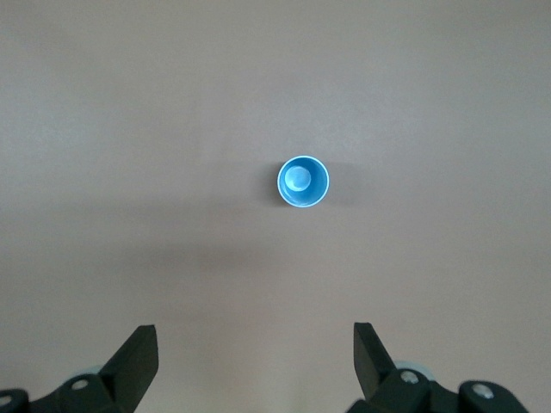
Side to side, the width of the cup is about 8.9 centimetres.
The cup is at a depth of 59.9 centimetres.
